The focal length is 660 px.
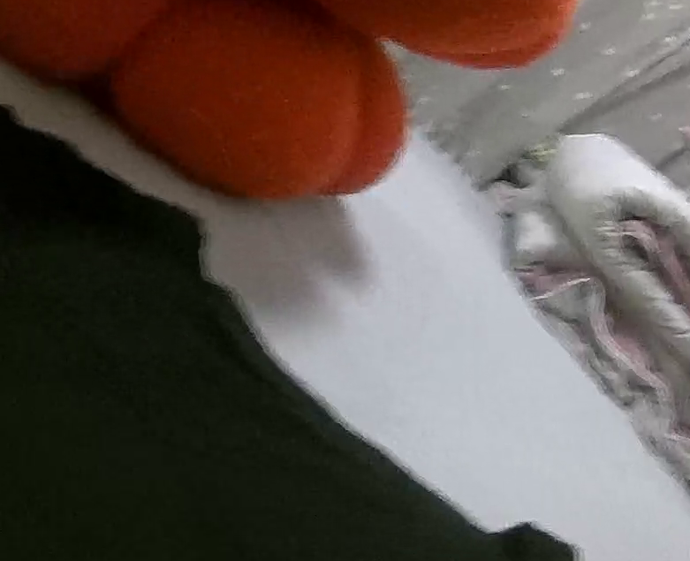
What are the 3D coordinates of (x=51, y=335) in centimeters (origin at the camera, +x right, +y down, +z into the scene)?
(-6.9, 1.0, 14.4)

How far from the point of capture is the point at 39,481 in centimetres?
11.7

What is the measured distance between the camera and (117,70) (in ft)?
0.792

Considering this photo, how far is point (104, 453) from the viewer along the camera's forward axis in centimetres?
13.5

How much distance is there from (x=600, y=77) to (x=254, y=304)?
203.4cm

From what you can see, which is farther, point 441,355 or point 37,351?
point 441,355

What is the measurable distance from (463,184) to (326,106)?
84.6cm

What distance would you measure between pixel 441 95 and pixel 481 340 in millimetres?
1718

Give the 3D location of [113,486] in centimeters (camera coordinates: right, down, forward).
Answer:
(-5.1, 4.2, 13.1)

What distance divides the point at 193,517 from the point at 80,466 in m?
0.030

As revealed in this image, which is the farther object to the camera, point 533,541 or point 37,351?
point 533,541

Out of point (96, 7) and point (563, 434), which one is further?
point (563, 434)

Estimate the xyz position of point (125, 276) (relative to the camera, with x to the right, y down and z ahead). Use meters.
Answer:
(-0.059, -0.003, 0.174)

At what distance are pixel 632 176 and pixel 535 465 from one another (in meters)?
0.591

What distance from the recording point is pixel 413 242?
50.6cm

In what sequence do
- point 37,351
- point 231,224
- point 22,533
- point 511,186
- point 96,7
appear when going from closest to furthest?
point 22,533 < point 37,351 < point 96,7 < point 231,224 < point 511,186

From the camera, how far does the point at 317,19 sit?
26.3 cm

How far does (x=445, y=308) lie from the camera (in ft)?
1.455

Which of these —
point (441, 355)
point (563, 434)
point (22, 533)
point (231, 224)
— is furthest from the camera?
point (563, 434)

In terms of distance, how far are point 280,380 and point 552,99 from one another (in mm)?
2020

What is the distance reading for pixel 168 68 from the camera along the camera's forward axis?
0.784 ft

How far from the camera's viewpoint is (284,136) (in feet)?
0.910

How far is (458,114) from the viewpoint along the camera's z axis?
205.7 cm
